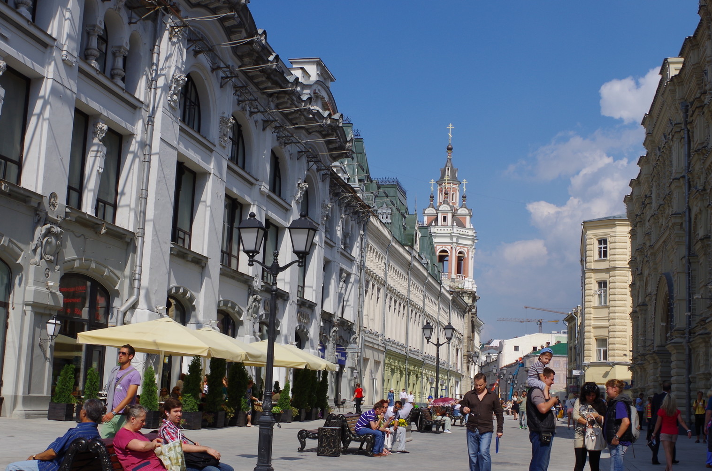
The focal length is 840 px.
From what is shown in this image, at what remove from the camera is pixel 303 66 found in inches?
1702

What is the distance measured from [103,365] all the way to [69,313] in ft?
7.84

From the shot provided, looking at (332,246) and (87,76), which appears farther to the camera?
(332,246)

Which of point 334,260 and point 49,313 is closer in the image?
point 49,313

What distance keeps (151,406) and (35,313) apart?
367cm

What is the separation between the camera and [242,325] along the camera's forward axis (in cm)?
3298

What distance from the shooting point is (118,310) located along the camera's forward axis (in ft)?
77.8

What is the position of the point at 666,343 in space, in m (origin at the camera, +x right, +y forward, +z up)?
(13.57, 37.38, -4.72)

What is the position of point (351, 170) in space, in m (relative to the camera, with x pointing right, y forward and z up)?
(-0.30, 56.72, 4.39)

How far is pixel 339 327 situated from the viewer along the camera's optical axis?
47.1 metres

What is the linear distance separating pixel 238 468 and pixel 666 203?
31369mm

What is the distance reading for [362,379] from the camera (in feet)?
174

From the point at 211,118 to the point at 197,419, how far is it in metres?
11.9

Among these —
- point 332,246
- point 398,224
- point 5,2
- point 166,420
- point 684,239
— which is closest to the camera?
point 166,420

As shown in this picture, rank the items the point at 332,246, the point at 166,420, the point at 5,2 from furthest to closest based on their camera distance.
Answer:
the point at 332,246 > the point at 5,2 > the point at 166,420

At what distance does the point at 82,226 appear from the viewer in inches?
863

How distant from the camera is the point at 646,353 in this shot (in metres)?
42.9

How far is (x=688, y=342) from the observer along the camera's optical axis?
31.9 meters

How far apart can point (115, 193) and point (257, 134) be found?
1088 cm

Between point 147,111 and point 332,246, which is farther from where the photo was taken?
point 332,246

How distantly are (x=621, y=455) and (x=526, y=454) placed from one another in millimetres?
9910

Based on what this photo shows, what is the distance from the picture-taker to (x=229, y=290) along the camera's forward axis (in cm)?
3178

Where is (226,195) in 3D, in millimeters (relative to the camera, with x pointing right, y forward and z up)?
(-4947, 32108, 1536)
